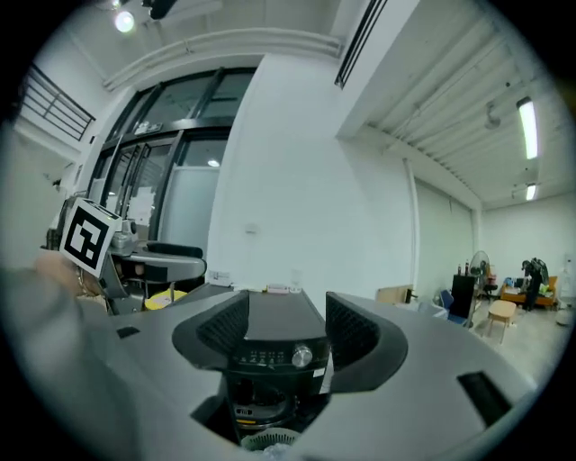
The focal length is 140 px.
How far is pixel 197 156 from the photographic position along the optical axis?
5.118 ft

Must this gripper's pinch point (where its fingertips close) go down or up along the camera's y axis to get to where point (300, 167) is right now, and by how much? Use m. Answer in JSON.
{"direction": "up", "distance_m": 0.641}

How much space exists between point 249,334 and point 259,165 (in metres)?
1.285

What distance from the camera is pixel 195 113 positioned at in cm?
150.7

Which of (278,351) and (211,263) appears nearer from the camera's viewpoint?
(278,351)

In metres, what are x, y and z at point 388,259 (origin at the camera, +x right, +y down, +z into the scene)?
(1.101, 0.348, 1.283)

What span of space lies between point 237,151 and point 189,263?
138.8 centimetres

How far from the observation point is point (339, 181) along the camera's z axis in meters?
1.300

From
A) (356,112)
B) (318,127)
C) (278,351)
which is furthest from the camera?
(318,127)

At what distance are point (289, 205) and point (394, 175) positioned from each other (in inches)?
57.46

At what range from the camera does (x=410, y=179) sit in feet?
4.714

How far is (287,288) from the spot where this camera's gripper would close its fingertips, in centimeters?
70.9

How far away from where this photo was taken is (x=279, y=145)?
126.7 centimetres

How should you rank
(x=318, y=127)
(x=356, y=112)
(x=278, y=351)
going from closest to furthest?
(x=278, y=351) → (x=356, y=112) → (x=318, y=127)

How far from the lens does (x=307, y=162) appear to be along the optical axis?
4.202 feet

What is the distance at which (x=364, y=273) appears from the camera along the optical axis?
4.036 feet

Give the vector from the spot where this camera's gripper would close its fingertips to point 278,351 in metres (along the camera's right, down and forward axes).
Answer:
(-0.021, 0.308, 0.211)

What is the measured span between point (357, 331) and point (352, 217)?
1.355 meters

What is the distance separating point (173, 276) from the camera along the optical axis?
5.26 inches

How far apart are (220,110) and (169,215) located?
1751 mm

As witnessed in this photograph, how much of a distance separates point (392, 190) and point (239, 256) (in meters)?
1.850

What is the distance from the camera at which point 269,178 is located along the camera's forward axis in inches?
48.00

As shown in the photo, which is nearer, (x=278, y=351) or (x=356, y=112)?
(x=278, y=351)

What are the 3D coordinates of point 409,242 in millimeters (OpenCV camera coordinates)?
(1509, 181, 1355)

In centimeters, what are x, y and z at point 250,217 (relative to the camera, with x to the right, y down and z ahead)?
(-32.8, -9.3, 116.5)

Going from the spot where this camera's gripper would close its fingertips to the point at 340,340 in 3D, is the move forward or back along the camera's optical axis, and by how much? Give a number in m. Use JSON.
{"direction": "back", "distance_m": 0.021}
